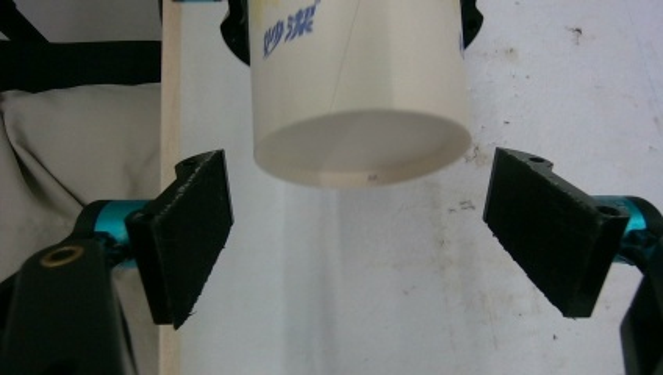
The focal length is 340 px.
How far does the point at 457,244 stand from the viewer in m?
0.191

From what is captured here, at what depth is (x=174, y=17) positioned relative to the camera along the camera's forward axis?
8.53 inches

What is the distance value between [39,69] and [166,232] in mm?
516

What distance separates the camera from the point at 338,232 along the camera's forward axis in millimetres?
190

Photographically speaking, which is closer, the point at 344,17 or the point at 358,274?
the point at 344,17

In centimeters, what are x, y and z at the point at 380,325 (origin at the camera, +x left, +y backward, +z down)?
(-2.6, -18.0, 7.4)

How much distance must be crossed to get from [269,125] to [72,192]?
1.113 ft

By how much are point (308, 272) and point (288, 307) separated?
0.021 meters

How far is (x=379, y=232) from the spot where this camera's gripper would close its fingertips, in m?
0.083

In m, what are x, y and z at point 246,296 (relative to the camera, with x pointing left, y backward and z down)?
(0.045, -0.181, 0.058)

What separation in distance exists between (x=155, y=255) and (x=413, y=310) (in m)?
0.151

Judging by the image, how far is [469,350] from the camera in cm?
17.9

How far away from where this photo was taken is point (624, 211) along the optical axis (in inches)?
2.54

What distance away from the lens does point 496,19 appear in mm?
225

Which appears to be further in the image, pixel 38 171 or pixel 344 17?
pixel 38 171

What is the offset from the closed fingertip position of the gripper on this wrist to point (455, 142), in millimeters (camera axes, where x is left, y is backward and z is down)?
(-23, 27, -18)

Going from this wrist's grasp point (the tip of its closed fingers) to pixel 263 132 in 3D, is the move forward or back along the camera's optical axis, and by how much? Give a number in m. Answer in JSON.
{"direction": "back", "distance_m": 0.035}

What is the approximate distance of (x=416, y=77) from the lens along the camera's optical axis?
70mm

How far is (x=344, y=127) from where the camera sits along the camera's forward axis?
0.074m

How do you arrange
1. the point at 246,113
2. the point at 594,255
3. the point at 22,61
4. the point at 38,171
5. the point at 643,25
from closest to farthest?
the point at 594,255, the point at 246,113, the point at 643,25, the point at 38,171, the point at 22,61

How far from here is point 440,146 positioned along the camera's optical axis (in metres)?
0.088

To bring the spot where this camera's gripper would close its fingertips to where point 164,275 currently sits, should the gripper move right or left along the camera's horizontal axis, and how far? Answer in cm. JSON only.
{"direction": "left", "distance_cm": 4.2}

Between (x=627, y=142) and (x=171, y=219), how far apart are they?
260mm

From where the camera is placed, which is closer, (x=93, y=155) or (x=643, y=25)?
(x=643, y=25)

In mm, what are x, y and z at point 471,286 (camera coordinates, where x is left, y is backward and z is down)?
(-77, -186, 55)

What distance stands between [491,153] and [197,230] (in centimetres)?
18.0

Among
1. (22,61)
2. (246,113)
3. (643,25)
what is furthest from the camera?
(22,61)
